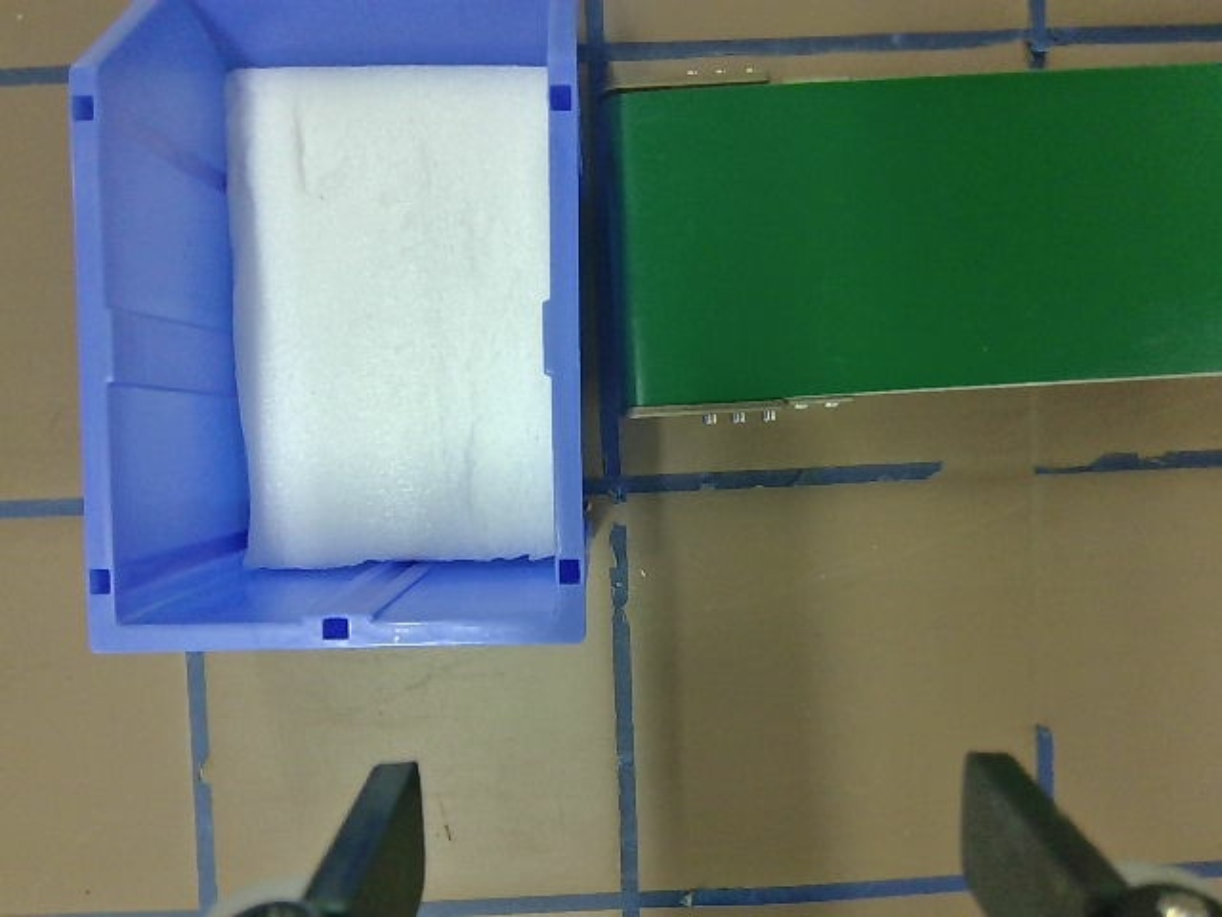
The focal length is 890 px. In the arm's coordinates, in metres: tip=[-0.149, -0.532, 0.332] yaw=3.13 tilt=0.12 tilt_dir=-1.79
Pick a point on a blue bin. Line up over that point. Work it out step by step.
Blue bin: at (167, 501)
Where the gripper would land: (629, 566)
Offset right in the picture ≈ -0.212 m
Offset up in the picture ≈ 0.045 m
Picture right, in the arm's axes = (cos(yaw), sin(yaw)) = (cos(3.13), sin(3.13)) = (-1.000, 0.012)
Picture up, in the arm's axes = (-sin(yaw), cos(yaw)) = (-0.012, -1.000)
Move = offset right × picture right + offset up × picture up = -0.212 × (-1.000, 0.012) + 0.045 × (-0.012, -1.000) = (0.211, -0.048) m
Target = tip + move = (-0.149, -0.532) + (0.211, -0.048) = (0.062, -0.580) m
Distance to move = √(0.211² + (-0.048)²) = 0.216 m
Lined up to begin with (within 0.02 m)? 0.216 ≥ 0.02, so no
